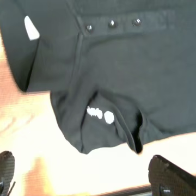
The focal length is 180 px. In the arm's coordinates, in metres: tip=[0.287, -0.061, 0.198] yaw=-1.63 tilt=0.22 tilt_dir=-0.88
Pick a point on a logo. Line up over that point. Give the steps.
Logo: at (109, 117)
Spot straight below the gripper: (61, 81)
Offset right in the picture ≈ 0.084 m
Offset up in the picture ≈ -0.070 m
Picture right, in the arm's axes = (cos(yaw), sin(yaw)) = (cos(-1.63), sin(-1.63)) = (-0.059, -0.998)
Picture up, in the arm's axes = (-sin(yaw), cos(yaw)) = (0.998, -0.059)
Move = offset right × picture right + offset up × picture up = 0.084 × (-0.059, -0.998) + (-0.070) × (0.998, -0.059) = (-0.075, -0.080) m
New position = tip + move = (0.287, -0.061) + (-0.075, -0.080) = (0.212, -0.141) m
Distance to move = √((-0.075)² + (-0.080)²) = 0.110 m
Lined up already (within 0.02 m)? 0.110 ≥ 0.02, so no
